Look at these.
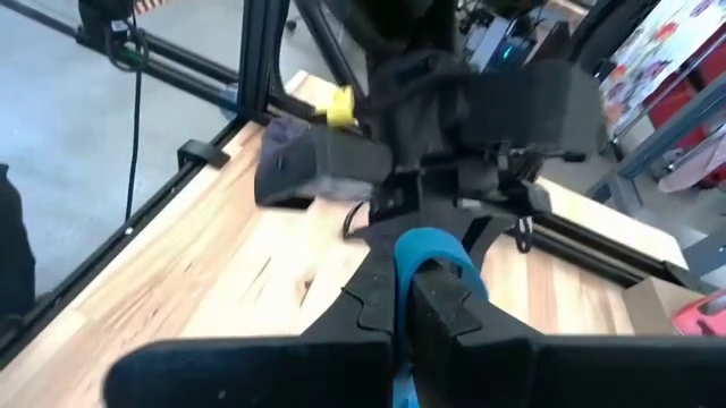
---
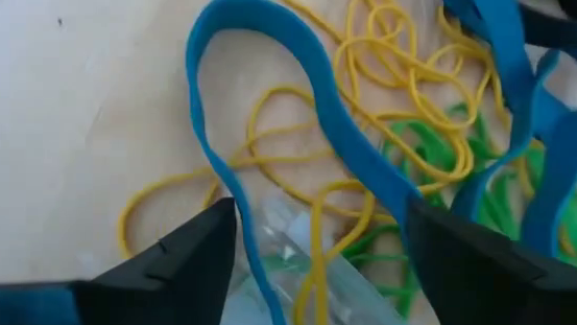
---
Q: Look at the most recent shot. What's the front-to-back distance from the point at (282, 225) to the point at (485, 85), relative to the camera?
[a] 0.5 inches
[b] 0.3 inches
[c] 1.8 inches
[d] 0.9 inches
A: c
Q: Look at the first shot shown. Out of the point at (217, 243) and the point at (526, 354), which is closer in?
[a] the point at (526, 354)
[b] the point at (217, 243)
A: a
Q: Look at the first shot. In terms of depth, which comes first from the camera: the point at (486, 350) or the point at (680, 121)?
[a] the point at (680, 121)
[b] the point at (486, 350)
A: b
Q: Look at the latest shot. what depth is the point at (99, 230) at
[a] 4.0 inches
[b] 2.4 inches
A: a
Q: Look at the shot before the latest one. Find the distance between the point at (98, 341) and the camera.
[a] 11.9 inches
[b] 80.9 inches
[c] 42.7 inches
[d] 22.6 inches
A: a
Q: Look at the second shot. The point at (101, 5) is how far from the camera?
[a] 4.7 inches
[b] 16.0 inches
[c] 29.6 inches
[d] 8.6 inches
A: a
